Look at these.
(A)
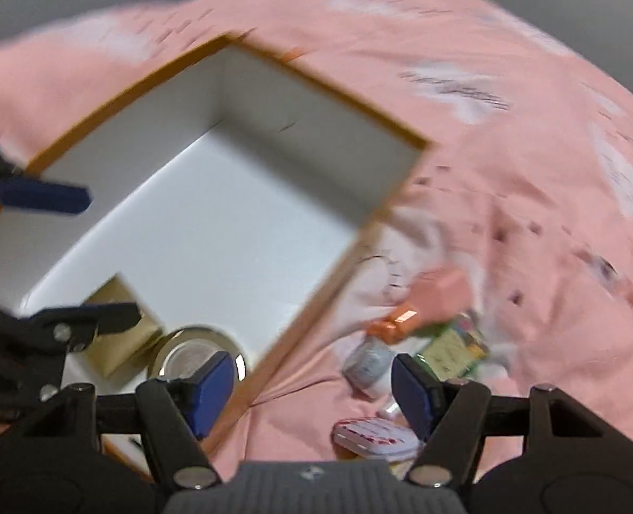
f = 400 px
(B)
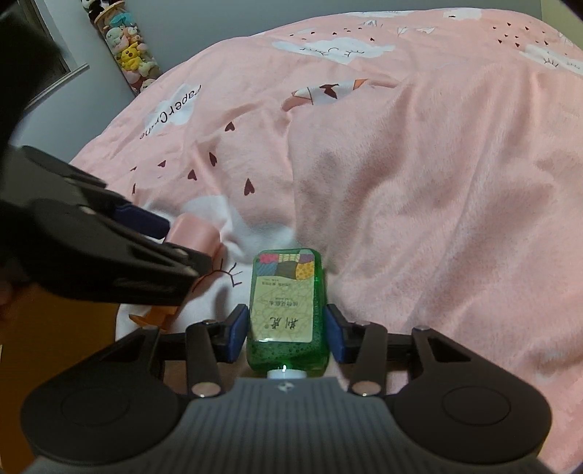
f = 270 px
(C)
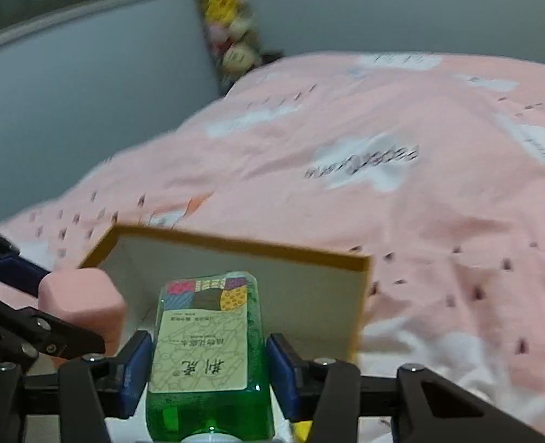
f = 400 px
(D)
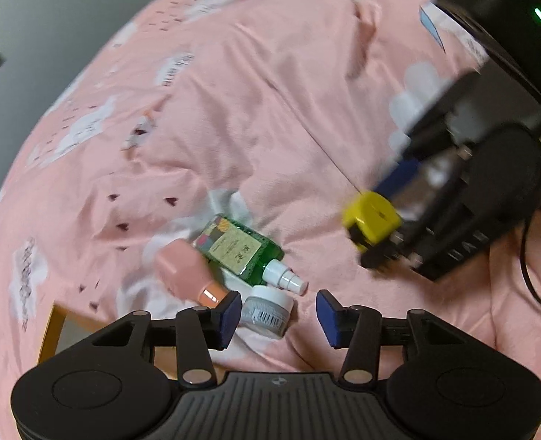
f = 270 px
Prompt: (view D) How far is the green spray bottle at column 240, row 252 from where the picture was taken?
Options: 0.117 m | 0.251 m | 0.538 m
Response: 0.251 m

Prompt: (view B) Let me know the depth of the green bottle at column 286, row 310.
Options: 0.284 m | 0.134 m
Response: 0.134 m

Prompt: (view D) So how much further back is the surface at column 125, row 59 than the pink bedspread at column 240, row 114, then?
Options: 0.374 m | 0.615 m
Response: 0.374 m

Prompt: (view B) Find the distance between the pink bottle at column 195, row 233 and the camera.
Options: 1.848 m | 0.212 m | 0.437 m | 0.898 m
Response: 0.212 m

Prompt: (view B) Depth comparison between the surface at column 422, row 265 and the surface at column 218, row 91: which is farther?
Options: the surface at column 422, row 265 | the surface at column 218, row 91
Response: the surface at column 218, row 91

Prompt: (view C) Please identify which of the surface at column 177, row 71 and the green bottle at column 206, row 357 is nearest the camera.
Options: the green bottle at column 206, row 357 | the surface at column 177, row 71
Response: the green bottle at column 206, row 357

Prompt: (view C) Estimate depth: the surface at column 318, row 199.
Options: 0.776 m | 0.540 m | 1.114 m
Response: 0.540 m

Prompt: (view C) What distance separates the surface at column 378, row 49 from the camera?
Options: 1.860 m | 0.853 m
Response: 1.860 m

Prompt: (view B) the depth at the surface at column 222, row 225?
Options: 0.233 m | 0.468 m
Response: 0.233 m

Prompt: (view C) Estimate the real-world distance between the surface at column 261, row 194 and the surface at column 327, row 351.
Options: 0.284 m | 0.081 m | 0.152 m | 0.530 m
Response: 0.284 m

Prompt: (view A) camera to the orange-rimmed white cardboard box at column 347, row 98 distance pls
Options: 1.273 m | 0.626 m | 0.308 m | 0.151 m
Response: 0.308 m

